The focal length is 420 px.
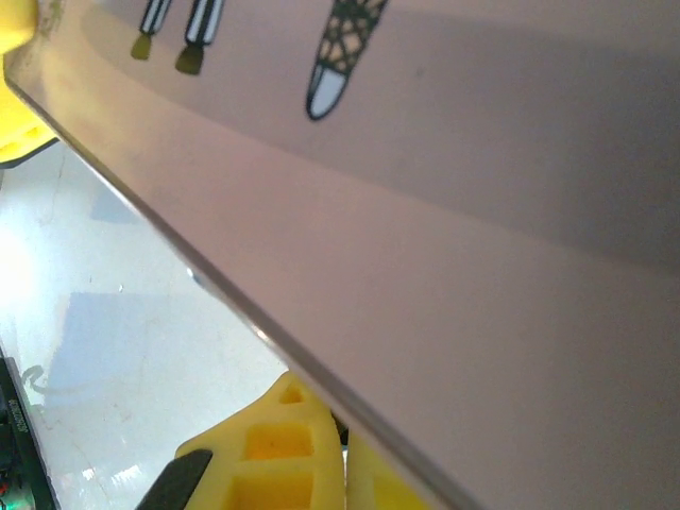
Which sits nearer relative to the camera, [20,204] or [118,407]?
[118,407]

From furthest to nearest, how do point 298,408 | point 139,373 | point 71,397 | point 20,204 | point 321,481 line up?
point 20,204 > point 71,397 > point 139,373 > point 298,408 > point 321,481

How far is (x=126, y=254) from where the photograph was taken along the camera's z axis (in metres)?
0.253

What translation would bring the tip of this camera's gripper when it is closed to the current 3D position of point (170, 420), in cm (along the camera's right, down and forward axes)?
(-8.3, 4.7, 10.9)

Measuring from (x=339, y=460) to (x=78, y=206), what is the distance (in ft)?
1.089

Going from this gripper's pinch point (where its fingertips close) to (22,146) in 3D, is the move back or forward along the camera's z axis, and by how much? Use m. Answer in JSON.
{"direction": "forward", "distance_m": 0.051}

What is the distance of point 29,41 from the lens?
100 mm

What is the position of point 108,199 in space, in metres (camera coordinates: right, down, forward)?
(-0.154, -0.038, 0.279)

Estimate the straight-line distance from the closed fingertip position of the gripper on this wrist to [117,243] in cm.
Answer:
22.5

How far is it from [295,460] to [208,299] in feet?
0.462

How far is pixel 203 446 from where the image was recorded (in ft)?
0.212

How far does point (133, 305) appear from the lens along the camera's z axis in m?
0.241

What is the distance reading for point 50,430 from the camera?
31.3cm

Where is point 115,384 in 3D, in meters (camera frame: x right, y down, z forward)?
(-0.133, 0.077, 0.248)

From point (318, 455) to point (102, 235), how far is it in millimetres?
273

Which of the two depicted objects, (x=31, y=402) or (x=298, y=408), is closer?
(x=298, y=408)

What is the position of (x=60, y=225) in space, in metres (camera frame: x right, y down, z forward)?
(-0.230, -0.024, 0.342)

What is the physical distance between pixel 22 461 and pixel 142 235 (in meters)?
0.231

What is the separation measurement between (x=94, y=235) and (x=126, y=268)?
6.3cm

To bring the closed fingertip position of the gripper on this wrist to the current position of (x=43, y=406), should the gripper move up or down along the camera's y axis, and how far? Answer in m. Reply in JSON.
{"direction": "down", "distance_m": 0.087}

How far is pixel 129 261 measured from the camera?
250mm

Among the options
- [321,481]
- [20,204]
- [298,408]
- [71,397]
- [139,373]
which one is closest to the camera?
[321,481]

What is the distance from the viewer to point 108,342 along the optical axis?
25.9 cm

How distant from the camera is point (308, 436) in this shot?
69mm

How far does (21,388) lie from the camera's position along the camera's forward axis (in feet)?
1.219

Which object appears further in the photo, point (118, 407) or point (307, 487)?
point (118, 407)

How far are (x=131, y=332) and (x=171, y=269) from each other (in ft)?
0.181
